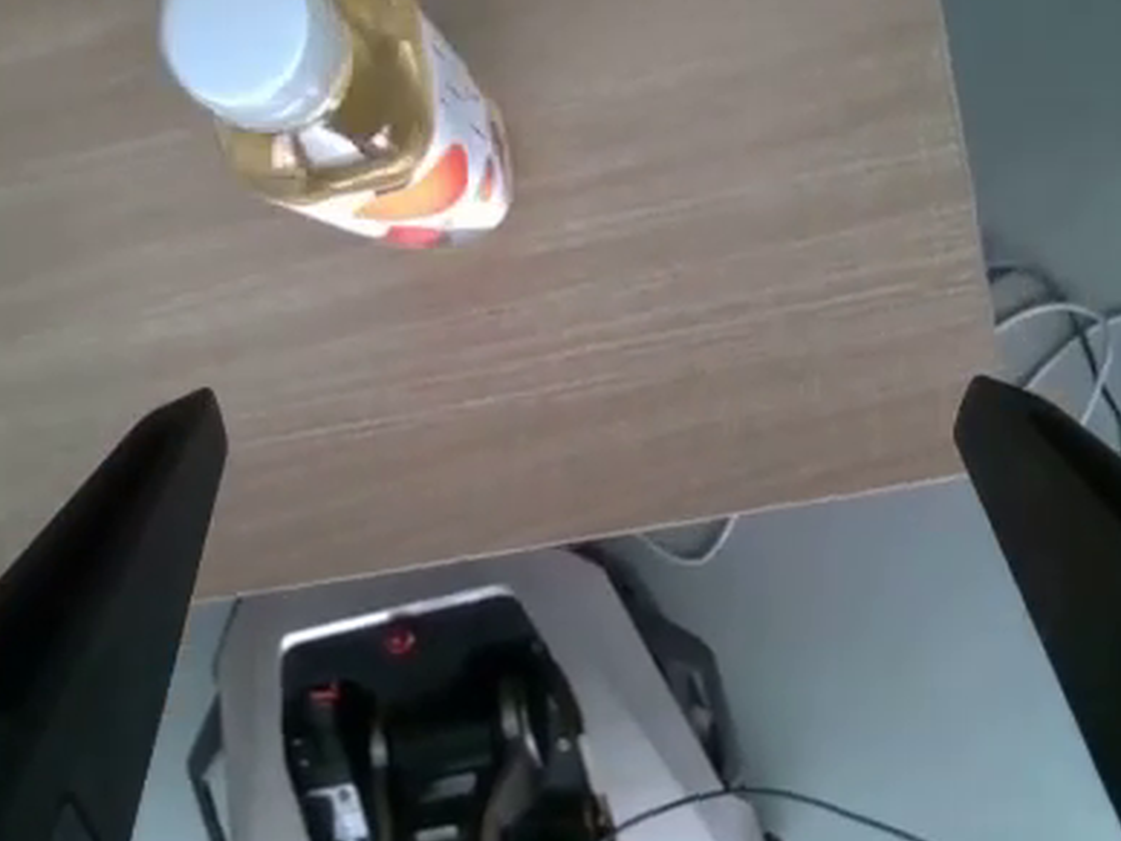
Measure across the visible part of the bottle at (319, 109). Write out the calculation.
True size: about 6.7 cm
Edges: (234, 172), (432, 26)
Size in pixels = sqrt((432 - 234)^2 + (172 - 26)^2) = 246 px
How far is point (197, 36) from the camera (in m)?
0.219
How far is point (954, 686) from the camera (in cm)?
108.6
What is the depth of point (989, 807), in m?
1.086
